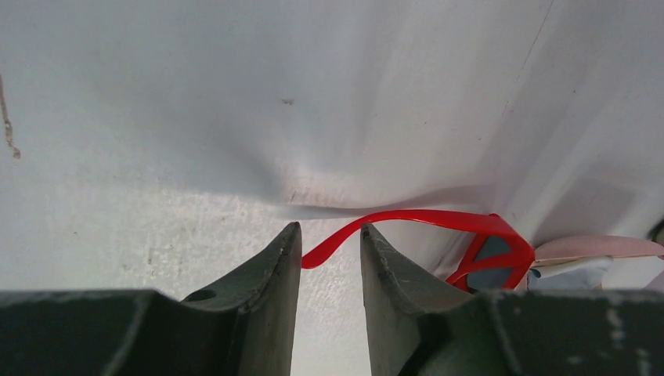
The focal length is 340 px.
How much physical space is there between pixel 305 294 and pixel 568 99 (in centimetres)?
19.5

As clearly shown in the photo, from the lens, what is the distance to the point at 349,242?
19.2 cm

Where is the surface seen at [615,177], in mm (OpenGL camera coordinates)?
(245, 10, -289)

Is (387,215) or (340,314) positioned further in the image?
(340,314)

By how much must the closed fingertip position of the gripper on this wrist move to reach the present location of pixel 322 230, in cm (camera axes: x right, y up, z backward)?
(-0.4, -0.4, -2.8)

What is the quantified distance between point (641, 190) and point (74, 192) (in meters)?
0.454

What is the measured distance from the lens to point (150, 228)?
5.31 inches

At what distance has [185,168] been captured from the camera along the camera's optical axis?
4.98 inches

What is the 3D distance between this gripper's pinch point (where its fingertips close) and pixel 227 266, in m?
0.056

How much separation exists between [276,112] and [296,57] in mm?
21

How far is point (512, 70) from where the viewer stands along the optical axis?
0.166 metres

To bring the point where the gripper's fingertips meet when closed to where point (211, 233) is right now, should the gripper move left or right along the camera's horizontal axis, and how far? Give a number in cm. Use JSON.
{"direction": "left", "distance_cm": 5.3}

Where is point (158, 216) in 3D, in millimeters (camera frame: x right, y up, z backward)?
(-70, -11, -133)

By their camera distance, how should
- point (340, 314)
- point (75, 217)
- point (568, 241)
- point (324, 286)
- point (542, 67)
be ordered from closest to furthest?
point (75, 217)
point (542, 67)
point (324, 286)
point (340, 314)
point (568, 241)

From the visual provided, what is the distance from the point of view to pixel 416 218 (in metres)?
0.197

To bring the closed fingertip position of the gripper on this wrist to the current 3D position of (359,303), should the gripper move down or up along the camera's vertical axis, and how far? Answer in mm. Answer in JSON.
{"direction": "down", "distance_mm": 63}

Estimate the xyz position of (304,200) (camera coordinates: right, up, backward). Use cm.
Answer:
(-1.4, -0.5, -16.0)

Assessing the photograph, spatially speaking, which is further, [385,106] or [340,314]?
[340,314]

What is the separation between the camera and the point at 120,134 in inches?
4.34

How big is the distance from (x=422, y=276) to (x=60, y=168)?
11.8cm

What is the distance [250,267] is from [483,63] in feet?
0.452

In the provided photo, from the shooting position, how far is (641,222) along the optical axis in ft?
1.283

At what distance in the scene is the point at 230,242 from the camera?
15.6cm

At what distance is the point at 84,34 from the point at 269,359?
3.89 inches

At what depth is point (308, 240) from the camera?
177 millimetres

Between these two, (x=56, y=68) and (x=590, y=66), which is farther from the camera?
(x=590, y=66)

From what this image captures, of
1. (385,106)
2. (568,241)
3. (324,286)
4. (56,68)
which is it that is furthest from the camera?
(568,241)
